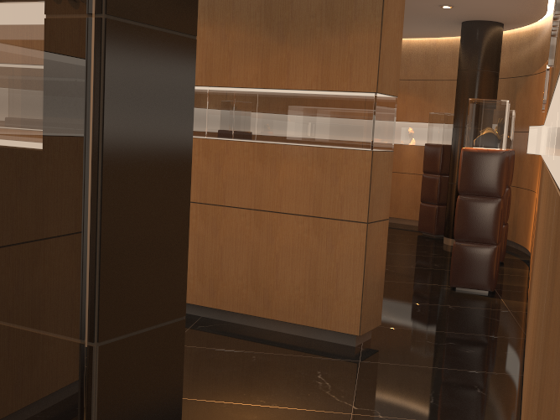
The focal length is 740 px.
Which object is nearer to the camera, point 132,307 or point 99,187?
point 99,187

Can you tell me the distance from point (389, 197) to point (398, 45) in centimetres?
112

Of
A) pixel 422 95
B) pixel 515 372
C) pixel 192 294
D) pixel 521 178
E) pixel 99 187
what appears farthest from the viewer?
pixel 422 95

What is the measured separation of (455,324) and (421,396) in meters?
1.96

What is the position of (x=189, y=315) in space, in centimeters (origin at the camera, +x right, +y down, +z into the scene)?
(-74, 87, 614)

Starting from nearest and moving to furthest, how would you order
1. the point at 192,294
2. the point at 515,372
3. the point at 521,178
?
the point at 515,372
the point at 192,294
the point at 521,178

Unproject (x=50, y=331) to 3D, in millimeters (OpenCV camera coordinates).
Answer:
(-576, 307, 1913)

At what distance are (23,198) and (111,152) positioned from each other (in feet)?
1.08

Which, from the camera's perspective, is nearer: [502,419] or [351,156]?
[502,419]

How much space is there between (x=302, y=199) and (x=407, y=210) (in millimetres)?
8155

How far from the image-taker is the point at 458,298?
730 cm

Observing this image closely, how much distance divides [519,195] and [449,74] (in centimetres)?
282

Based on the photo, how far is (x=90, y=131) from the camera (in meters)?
2.01

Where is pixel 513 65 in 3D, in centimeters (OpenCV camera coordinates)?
(361, -223, 1136)

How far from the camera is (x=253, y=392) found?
440cm

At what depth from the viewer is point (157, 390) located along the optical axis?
2316 mm

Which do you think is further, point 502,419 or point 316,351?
point 316,351

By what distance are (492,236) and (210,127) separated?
3297 mm

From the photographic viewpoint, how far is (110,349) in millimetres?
2113

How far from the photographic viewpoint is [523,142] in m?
10.9

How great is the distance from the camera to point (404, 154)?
13.4 m

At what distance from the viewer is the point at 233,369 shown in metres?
4.82

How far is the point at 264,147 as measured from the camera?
18.6 ft
